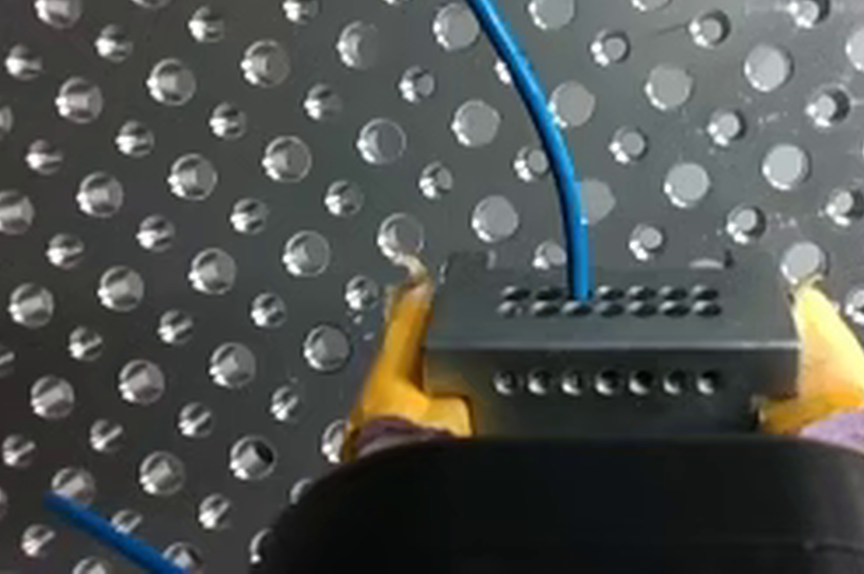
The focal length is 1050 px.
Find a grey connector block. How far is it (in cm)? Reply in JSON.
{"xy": [655, 358], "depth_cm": 11.5}
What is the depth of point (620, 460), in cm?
8.3
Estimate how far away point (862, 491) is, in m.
0.082
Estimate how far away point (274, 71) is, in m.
0.217
